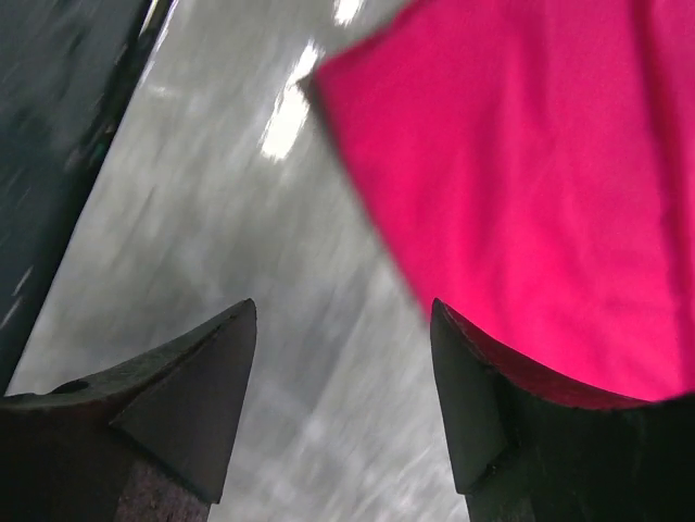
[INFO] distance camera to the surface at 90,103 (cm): 12.5
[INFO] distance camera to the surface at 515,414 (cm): 6.9
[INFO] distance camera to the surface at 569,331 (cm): 23.2
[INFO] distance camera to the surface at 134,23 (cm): 12.4
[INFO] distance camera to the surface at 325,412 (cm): 18.9
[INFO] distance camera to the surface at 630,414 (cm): 4.2
